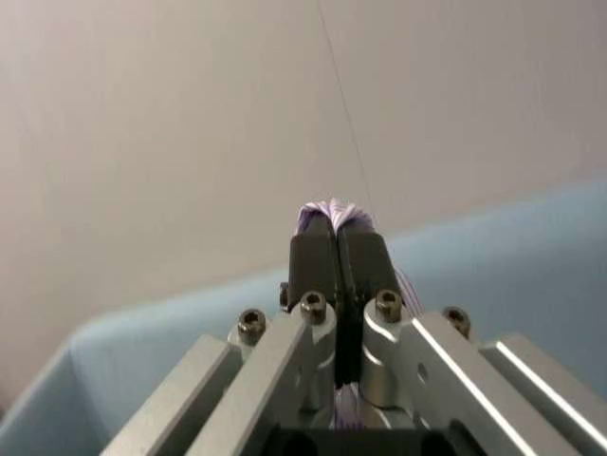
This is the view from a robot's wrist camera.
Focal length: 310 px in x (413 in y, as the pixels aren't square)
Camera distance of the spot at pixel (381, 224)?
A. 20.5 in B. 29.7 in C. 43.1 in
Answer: A
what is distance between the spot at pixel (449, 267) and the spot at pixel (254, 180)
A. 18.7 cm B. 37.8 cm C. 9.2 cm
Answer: B
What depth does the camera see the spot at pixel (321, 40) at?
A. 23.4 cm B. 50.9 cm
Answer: B
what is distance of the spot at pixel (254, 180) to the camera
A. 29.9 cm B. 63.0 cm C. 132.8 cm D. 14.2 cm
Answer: B
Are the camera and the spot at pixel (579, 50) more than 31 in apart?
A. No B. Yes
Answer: A
